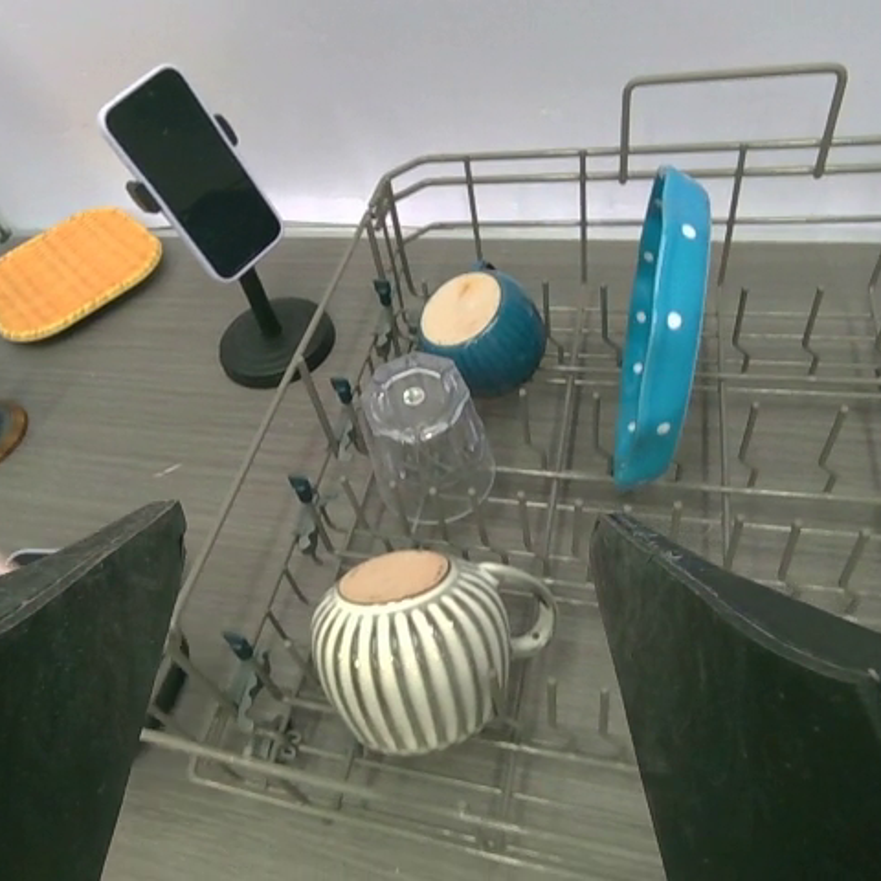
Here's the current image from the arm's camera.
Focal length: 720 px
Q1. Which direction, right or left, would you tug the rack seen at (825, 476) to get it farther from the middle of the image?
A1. right

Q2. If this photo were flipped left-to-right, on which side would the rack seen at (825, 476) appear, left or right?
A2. left

